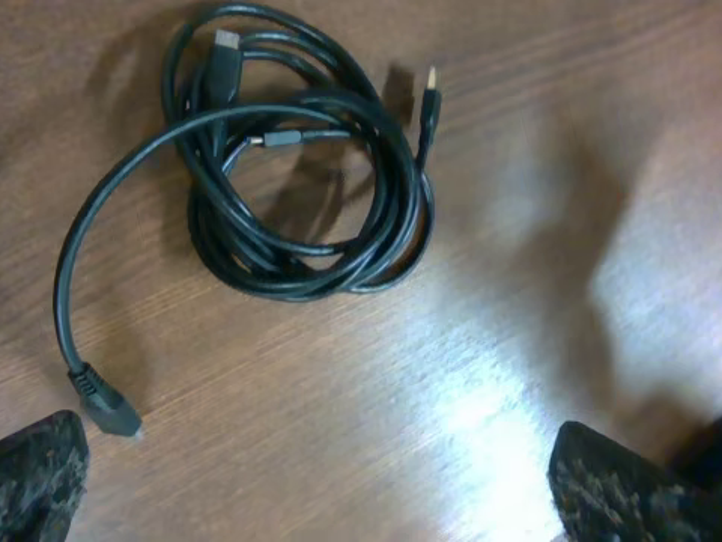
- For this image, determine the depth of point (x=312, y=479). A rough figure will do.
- 281 mm.
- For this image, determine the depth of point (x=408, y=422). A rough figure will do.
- 302 mm.
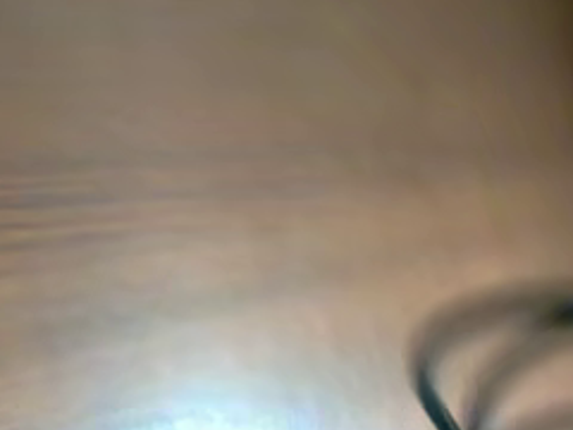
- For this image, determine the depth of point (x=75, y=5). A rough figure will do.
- 433 mm.
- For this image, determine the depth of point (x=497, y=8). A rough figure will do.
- 770 mm.
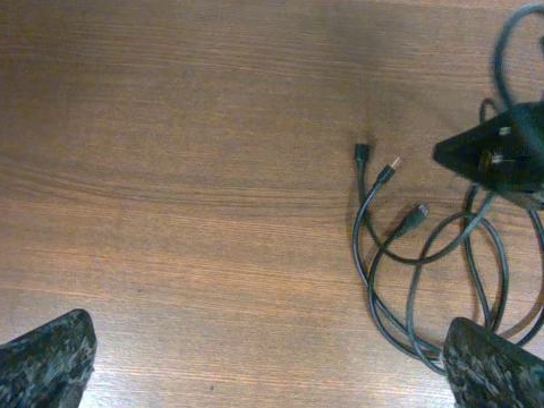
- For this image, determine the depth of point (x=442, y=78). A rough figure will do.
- 426 mm.
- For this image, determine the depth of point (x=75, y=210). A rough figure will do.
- 416 mm.
